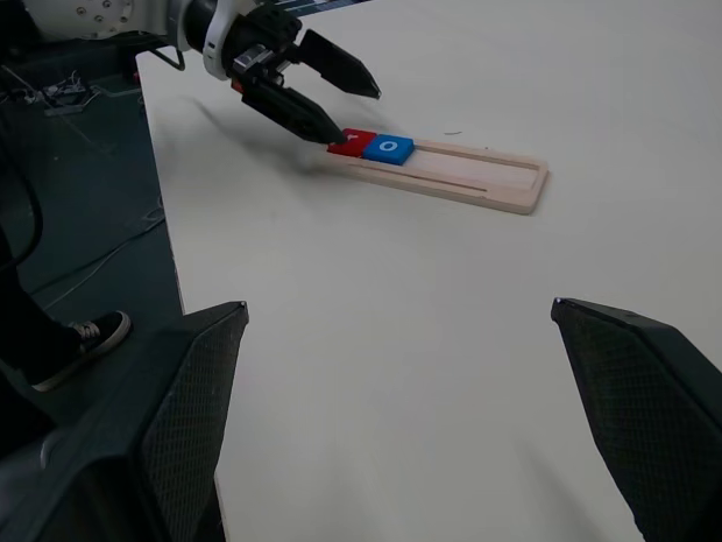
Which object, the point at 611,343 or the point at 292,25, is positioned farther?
the point at 292,25

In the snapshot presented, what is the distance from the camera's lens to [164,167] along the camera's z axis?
14.86 inches

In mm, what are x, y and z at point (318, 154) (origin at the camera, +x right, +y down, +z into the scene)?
(-33, -91, 360)

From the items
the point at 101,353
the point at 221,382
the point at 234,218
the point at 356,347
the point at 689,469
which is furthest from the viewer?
the point at 101,353

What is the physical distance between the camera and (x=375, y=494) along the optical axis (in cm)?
18.3

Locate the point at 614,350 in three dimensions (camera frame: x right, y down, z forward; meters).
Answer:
(0.044, 0.014, 0.081)

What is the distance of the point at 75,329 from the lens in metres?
1.179

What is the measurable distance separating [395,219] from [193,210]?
0.146 metres

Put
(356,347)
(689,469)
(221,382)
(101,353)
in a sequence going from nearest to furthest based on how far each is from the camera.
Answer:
(689,469)
(221,382)
(356,347)
(101,353)

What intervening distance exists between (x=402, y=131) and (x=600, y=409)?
31.6 centimetres

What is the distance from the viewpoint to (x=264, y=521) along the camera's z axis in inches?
7.11

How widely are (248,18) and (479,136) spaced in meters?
0.188

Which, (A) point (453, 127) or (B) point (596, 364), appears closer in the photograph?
(B) point (596, 364)

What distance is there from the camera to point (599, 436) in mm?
86

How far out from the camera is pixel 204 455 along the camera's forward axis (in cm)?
7.4

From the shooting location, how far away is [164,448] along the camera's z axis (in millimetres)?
61

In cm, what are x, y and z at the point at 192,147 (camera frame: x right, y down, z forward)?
(-14.6, -10.7, 39.5)

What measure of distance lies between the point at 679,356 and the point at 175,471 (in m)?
0.076

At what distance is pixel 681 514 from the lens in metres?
0.064

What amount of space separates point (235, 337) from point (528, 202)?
0.782 ft

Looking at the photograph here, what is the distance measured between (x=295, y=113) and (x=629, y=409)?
0.969 ft

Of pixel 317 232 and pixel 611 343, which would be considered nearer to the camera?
pixel 611 343

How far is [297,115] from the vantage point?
32.3 centimetres
